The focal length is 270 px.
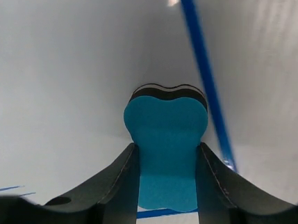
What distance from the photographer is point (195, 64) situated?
5.40 inches

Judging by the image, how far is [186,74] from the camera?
5.52 inches

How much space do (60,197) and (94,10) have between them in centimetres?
9.4

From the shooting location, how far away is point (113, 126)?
0.540 ft

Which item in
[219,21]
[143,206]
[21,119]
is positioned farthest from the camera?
[21,119]

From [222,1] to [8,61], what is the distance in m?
0.12

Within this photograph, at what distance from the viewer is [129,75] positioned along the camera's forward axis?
0.15 m

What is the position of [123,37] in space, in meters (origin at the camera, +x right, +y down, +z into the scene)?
(-0.013, -0.038, 0.139)

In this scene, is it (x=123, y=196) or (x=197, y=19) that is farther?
(x=197, y=19)

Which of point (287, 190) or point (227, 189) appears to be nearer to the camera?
point (227, 189)

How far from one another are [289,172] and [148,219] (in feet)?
0.34

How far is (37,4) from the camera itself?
0.14m

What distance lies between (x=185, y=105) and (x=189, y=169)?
3.5 cm

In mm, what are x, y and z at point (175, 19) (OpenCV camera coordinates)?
(13, -44, 130)

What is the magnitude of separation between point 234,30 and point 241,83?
1.05 inches

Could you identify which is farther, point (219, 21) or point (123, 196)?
point (219, 21)

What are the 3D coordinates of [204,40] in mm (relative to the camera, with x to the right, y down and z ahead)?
(27, -35, 131)

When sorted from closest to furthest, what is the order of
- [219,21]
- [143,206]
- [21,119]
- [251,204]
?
[251,204], [219,21], [143,206], [21,119]

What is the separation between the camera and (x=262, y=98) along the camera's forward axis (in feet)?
0.45

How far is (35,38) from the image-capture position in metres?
0.15

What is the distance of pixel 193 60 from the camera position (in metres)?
0.14

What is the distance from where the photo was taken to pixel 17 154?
19.1 cm

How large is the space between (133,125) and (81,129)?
0.170ft
